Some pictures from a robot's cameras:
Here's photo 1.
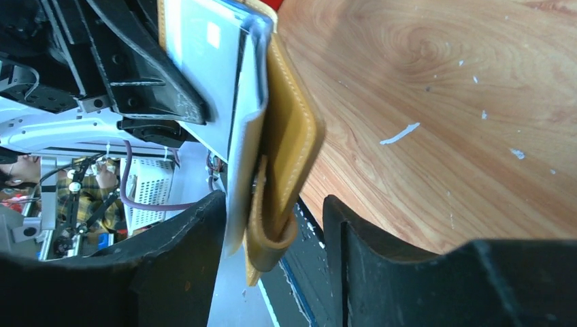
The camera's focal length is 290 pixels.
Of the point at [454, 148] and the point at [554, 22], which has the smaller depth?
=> The point at [554, 22]
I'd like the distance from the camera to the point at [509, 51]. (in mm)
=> Approx. 148 millimeters
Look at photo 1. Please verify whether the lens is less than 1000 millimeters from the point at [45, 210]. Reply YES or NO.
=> YES
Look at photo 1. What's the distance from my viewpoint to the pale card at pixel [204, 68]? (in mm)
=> Approx. 158 millimeters
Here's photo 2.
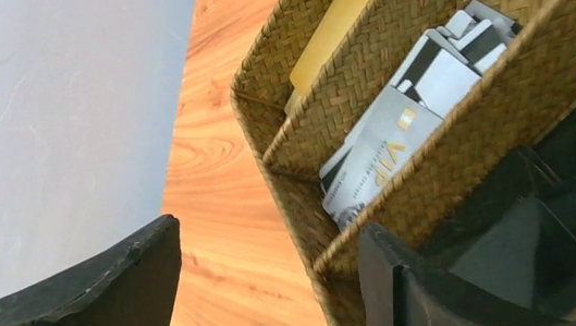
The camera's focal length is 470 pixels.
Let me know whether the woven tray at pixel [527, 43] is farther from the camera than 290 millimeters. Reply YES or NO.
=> NO
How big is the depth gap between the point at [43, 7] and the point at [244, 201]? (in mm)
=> Approx. 131 millimeters
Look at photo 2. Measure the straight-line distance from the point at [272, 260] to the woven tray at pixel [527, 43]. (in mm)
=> Approx. 251 millimeters
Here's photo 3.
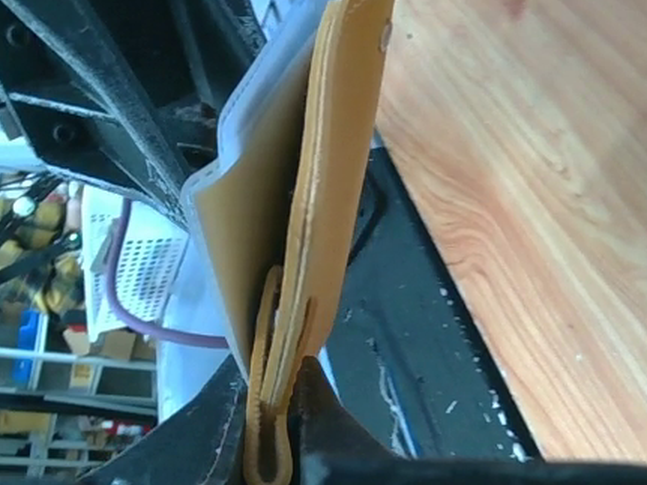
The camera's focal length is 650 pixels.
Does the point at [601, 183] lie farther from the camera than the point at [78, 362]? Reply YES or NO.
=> NO
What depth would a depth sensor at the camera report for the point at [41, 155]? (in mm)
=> Approx. 192 millimeters
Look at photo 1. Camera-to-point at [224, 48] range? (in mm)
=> Approx. 141 millimeters
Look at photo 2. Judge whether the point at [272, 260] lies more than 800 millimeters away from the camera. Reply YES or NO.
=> NO
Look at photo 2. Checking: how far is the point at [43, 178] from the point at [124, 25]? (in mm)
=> Approx. 217 millimeters
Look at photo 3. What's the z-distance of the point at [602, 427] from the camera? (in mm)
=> Approx. 233 millimeters
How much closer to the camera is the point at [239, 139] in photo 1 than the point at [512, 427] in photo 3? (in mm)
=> 176 millimeters
